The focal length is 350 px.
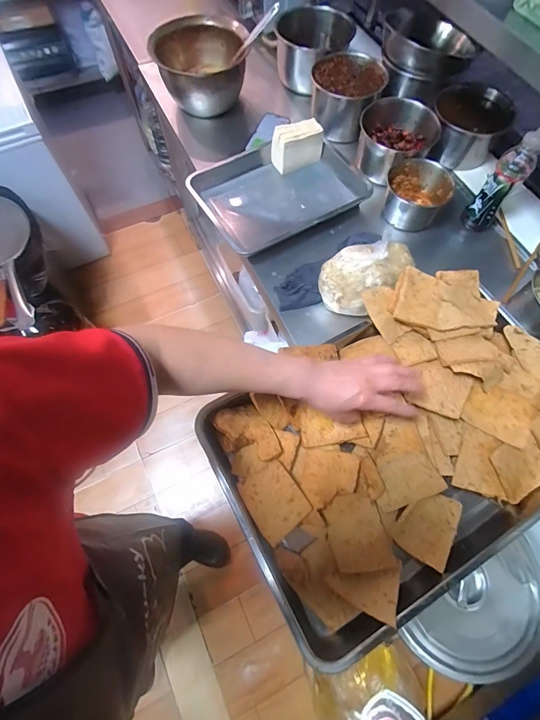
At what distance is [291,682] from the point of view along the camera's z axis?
45.81 inches

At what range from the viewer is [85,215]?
1427mm

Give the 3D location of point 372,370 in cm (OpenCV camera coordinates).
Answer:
(14.2, 1.5, 48.4)

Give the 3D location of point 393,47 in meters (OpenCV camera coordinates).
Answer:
(0.327, -0.826, 0.921)

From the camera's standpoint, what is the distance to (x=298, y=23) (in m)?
1.00

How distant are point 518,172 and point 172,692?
179.6cm

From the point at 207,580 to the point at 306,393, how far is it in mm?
1160

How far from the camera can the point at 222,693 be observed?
3.842 ft

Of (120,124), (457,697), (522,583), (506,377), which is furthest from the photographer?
(120,124)

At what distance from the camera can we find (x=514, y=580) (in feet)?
3.13

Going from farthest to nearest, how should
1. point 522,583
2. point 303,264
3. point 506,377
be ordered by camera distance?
point 522,583, point 303,264, point 506,377

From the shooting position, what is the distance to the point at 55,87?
6.807 feet

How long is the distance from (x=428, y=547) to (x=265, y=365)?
36.4 centimetres

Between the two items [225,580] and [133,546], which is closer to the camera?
[133,546]

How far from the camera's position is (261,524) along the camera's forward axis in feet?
1.69

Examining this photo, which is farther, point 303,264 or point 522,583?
point 522,583

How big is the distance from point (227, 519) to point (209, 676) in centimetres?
48.8

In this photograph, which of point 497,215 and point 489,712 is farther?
point 489,712

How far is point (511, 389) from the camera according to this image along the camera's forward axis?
1.903 ft

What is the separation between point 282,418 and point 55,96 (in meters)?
2.64

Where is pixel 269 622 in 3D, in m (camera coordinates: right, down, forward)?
(-0.001, 0.933, 1.238)

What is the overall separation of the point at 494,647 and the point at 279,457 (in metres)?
0.83

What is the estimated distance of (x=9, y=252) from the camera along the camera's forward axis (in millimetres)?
1225
